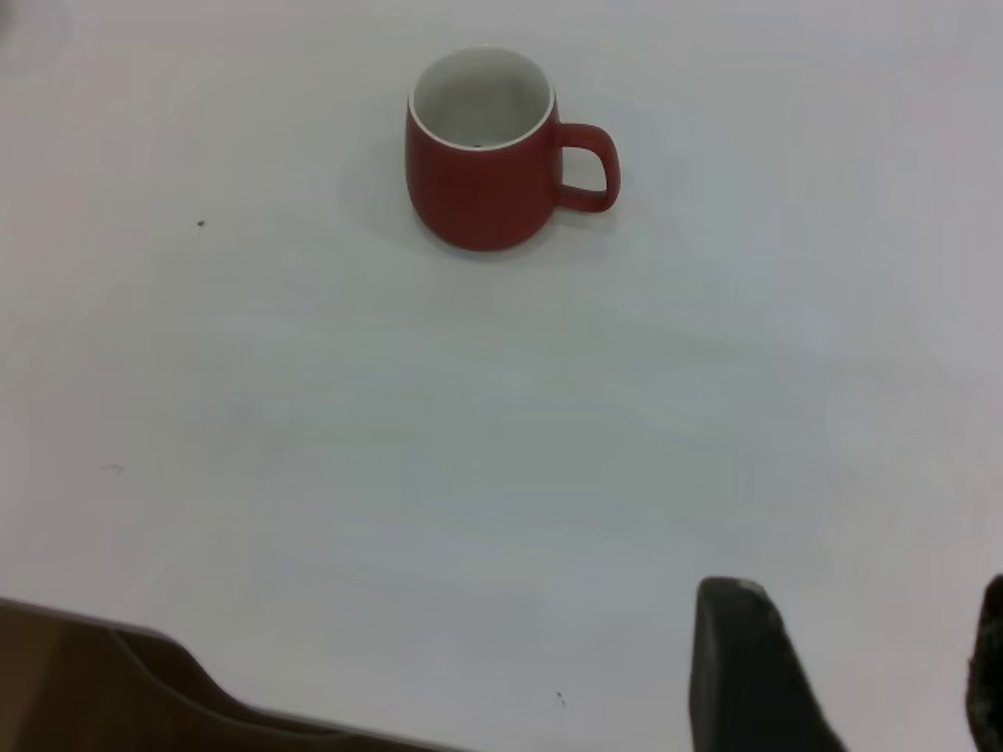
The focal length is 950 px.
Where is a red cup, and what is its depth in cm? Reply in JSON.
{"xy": [481, 191], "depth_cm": 52.6}
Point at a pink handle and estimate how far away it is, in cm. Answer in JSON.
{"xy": [593, 140], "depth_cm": 53.5}
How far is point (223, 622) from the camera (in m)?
0.472
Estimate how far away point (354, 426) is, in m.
0.522
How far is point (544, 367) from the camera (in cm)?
53.7
